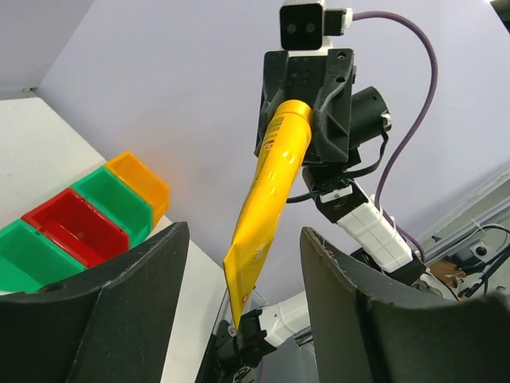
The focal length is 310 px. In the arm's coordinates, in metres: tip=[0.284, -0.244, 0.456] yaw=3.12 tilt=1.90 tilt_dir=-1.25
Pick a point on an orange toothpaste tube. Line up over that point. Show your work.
Orange toothpaste tube: at (288, 137)
Going straight down, the gripper lands at: (242, 231)
Error right in the picture ≈ -0.008 m (measured in the arm's xy plane; from this camera angle, the point appears right of the landing spot)
Error up in the picture ≈ 0.040 m
Picture right, in the arm's axes = (cos(yaw), sin(yaw)) = (cos(3.12), sin(3.12)) = (-1.000, 0.022)
Picture up, in the arm's axes = (-sin(yaw), cos(yaw)) = (-0.022, -1.000)
Move = error right · picture right + error up · picture up = -0.008 · (-1.000, 0.022) + 0.040 · (-0.022, -1.000) = (0.007, -0.040) m
New position = tip + move = (0.284, -0.244) + (0.007, -0.040) = (0.291, -0.284) m
Length of the move = √(0.007² + (-0.040)²) = 0.041 m
Already lined up (within 0.02 m)? 0.041 ≥ 0.02, so no
